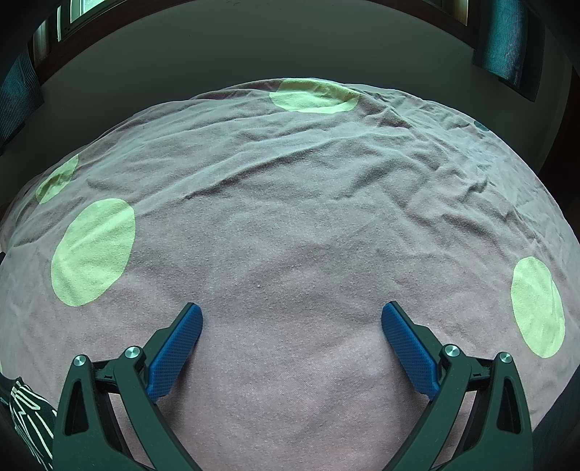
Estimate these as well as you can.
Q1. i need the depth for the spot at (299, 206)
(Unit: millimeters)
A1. About 128 millimeters.

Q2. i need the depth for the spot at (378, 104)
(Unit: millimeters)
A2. About 203 millimeters.

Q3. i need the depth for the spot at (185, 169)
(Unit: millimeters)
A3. About 139 millimeters.

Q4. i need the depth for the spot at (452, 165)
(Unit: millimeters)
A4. About 161 millimeters.

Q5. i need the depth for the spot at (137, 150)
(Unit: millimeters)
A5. About 154 millimeters.

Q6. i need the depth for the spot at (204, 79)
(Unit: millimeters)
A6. About 255 millimeters.

